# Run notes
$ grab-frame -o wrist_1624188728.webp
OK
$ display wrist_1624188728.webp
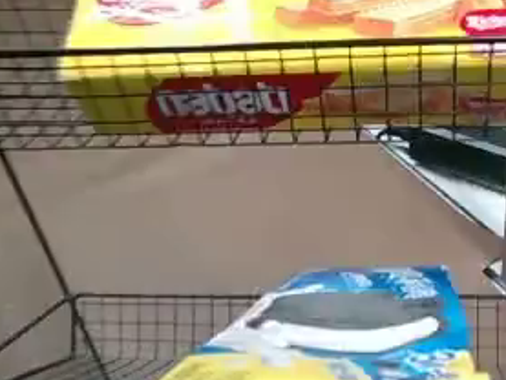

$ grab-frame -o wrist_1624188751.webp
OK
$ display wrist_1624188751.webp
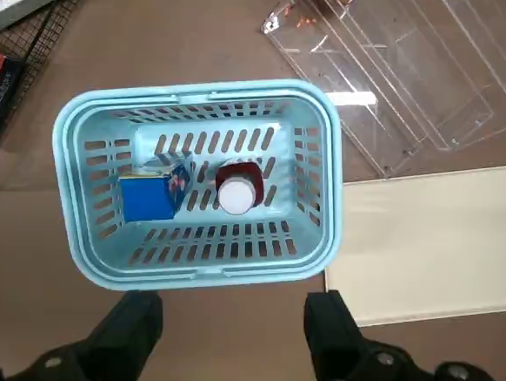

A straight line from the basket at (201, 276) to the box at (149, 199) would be 0.112 m long.
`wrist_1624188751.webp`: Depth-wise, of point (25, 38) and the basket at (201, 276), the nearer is the basket at (201, 276).
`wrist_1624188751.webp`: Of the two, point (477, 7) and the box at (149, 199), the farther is point (477, 7).
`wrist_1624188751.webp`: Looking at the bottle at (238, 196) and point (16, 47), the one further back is point (16, 47).
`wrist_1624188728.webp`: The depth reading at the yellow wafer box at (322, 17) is 0.276 m.
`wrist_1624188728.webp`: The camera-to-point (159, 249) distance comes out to 0.801 m.
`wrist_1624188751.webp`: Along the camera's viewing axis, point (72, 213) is 0.388 m out.
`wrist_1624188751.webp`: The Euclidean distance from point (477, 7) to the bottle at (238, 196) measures 0.497 m.
